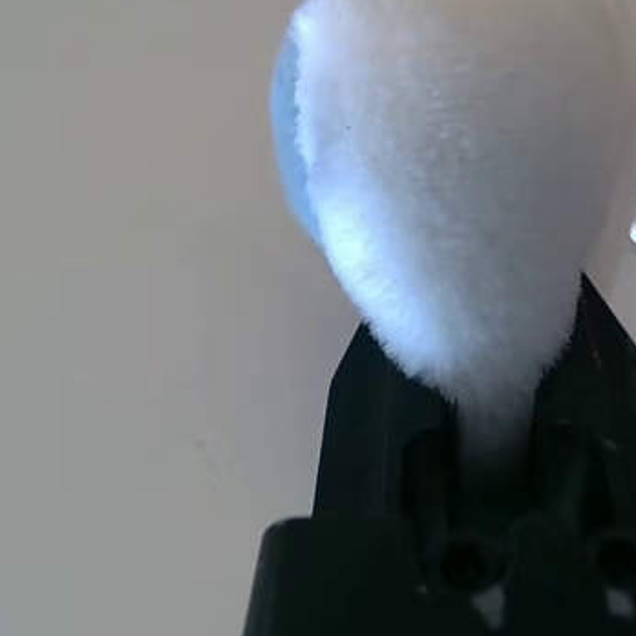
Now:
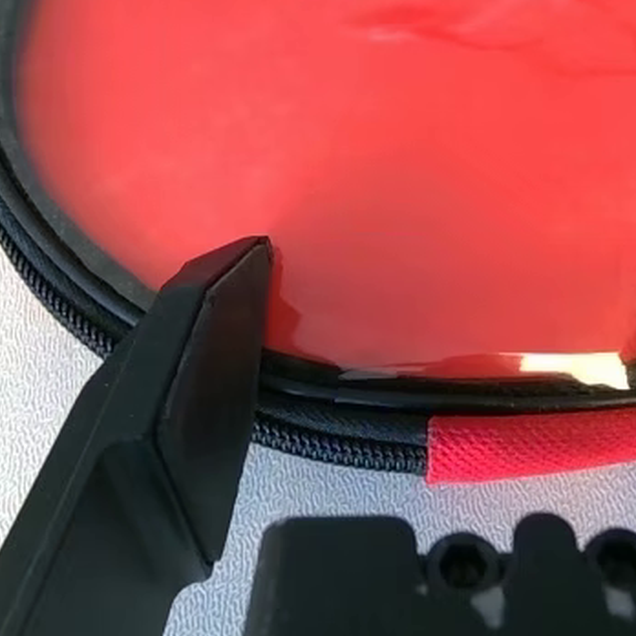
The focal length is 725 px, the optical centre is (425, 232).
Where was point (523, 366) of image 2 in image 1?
out of view
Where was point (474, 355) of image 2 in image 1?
out of view
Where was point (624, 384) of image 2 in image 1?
out of view
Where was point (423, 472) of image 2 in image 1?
out of view
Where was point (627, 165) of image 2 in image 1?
out of view
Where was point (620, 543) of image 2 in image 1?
on the gripper
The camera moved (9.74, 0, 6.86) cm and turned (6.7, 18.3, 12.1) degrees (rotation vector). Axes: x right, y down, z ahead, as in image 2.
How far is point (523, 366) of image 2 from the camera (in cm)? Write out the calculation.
Match in image 1: out of view, so can't triangulate
Estimated depth ~ 11.5 cm
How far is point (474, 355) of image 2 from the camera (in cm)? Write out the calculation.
Match in image 1: out of view, so can't triangulate
Estimated depth ~ 11.7 cm
